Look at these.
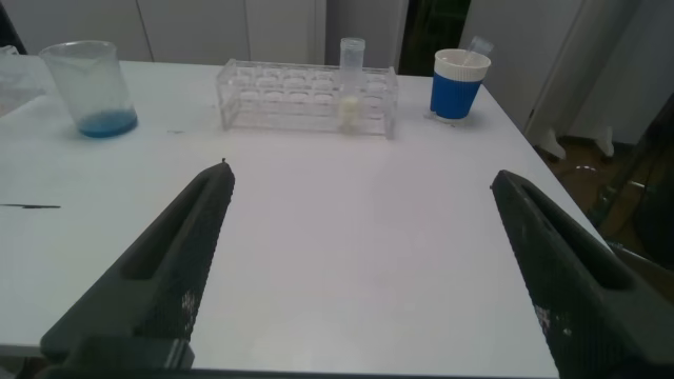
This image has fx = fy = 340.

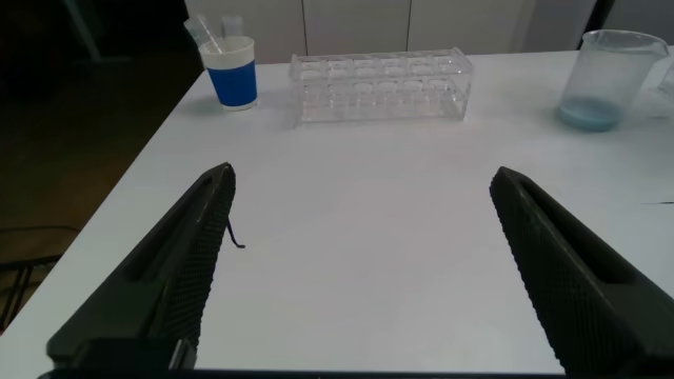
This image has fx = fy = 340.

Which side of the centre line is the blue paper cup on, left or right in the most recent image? left
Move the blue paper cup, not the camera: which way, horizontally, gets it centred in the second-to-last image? left
